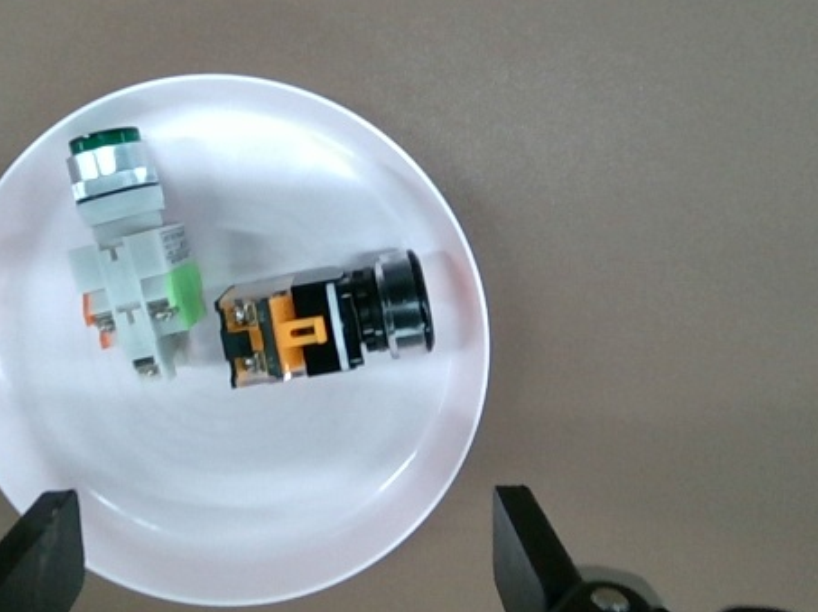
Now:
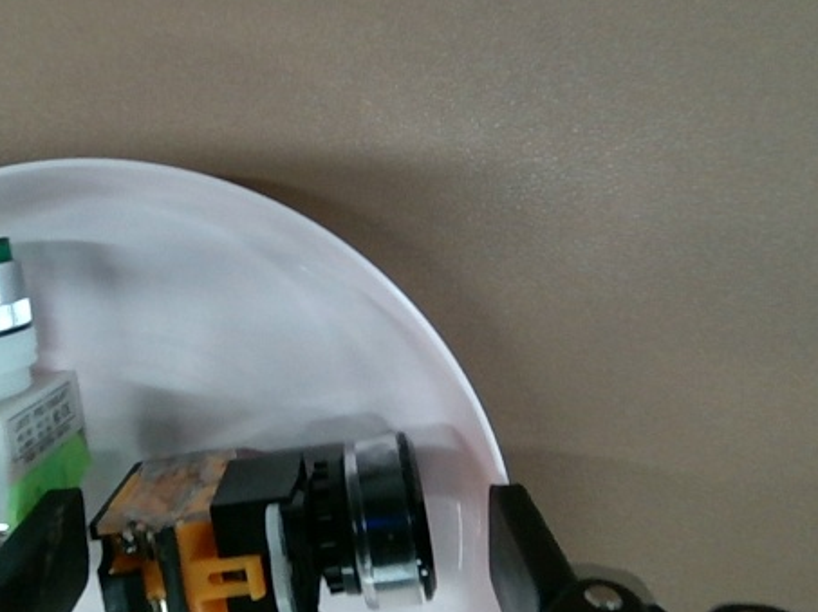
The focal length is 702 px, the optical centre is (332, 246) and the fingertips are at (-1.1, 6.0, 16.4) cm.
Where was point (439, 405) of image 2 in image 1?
[436, 238]
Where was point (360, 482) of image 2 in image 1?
[384, 276]
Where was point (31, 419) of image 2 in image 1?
[170, 239]
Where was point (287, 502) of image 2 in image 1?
[339, 283]
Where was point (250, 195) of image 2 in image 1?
[305, 95]
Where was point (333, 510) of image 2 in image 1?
[368, 291]
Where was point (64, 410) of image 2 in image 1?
[184, 242]
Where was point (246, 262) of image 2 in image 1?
[301, 145]
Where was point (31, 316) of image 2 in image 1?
[158, 179]
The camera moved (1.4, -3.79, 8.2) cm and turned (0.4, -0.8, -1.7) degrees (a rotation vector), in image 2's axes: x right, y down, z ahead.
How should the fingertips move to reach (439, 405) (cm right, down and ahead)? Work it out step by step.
Match in image 1: (436, 238)
Lens distortion: small
With the camera's turn undone = (436, 238) rotated by (-0.4, 0.8, 1.7) degrees = (446, 246)
Parallax in y = 246 - 405 = -159 px
Pixels from centre = 246 - 246 = 0 px
Depth = (focal length * move down - pixels from centre * move ahead) / parallax = (702 * (-3.79) - 0 * 8.2) / (-159) = (-2660.58 - 0) / (-159) = -2660.58 / (-159) = 16.7 cm
Right of the camera = (x - centre x) * depth / focal length = (439 - 332) * 16.7 / 702 = 2.5 cm
Down from the camera = (y - centre y) * depth / focal length = (405 - 246) * 16.7 / 702 = 3.8 cm
From the fingertips = (right, down, depth) - fingertips = (2.5, 3.8, 16.7) - (-1.1, 6.0, 16.4) = (3.6, -2.2, 0.3) cm
Between the fingers? no
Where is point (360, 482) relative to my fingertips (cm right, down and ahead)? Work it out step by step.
Match in image 1: (384, 276)
Lens distortion: small
With the camera's turn undone = (384, 276) rotated by (-0.4, 0.8, 1.7) degrees = (393, 283)
Parallax in y = 283 - 482 = -199 px
Pixels from centre = 283 - 246 = 37 px
Depth = (focal length * move down - pixels from centre * move ahead) / parallax = (702 * (-3.79) - 37 * 8.2) / (-199) = (-2660.58 - 303.4) / (-199) = -2963.98 / (-199) = 14.9 cm
Right of the camera = (x - centre x) * depth / focal length = (360 - 332) * 14.9 / 702 = 0.6 cm
Down from the camera = (y - centre y) * depth / focal length = (482 - 246) * 14.9 / 702 = 5.0 cm
From the fingertips = (right, down, depth) - fingertips = (0.6, 5.0, 14.9) - (-1.1, 6.0, 16.4) = (1.7, -1.0, -1.5) cm
Between the fingers? maybe
